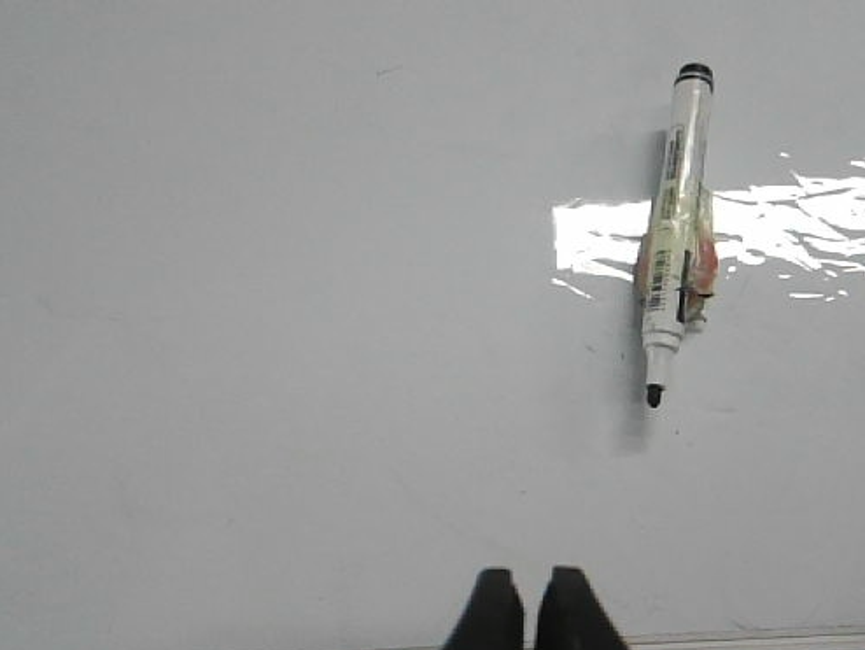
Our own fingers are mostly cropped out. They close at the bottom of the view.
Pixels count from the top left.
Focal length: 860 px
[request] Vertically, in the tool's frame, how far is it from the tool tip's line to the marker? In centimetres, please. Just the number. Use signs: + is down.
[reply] -1.2
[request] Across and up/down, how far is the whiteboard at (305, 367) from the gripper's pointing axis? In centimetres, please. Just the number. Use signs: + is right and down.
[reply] [-7.8, 3.2]
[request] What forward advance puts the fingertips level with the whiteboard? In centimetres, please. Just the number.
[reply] 20.0
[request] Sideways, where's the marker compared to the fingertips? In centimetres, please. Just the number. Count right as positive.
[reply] 5.2
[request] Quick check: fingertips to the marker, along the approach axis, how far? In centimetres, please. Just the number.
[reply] 20.1
